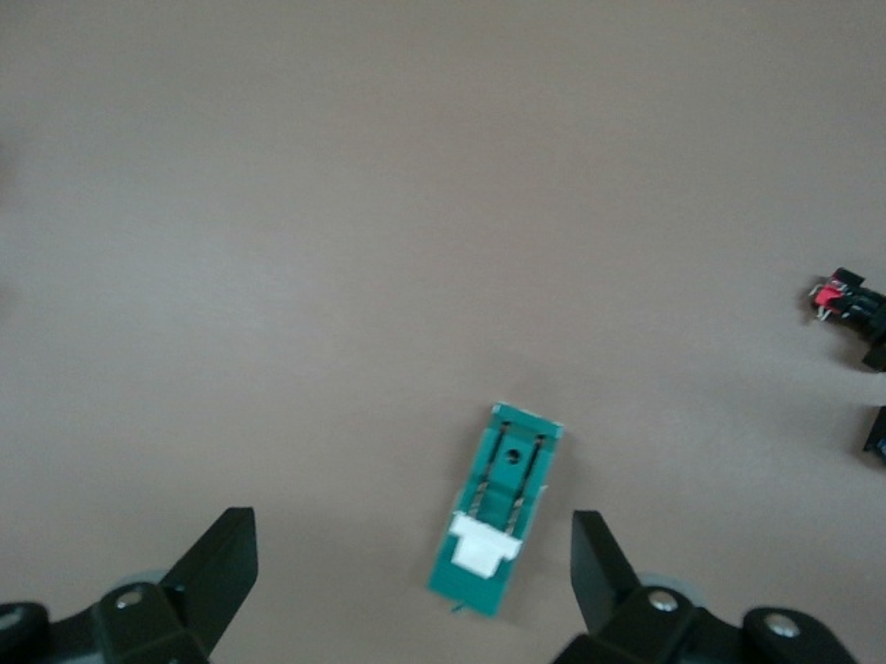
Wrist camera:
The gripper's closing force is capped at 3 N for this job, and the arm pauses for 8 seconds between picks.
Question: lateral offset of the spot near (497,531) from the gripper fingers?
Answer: 39 mm to the right.

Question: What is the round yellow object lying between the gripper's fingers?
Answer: It's not round or yellow; it's oblong and teal.

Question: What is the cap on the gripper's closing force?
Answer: The closing force is capped at 3 N.

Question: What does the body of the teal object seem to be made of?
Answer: It seems to be made of plastic.

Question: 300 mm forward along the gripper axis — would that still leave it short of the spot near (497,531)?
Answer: Nope.

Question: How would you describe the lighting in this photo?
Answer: Dim, with soft shadows

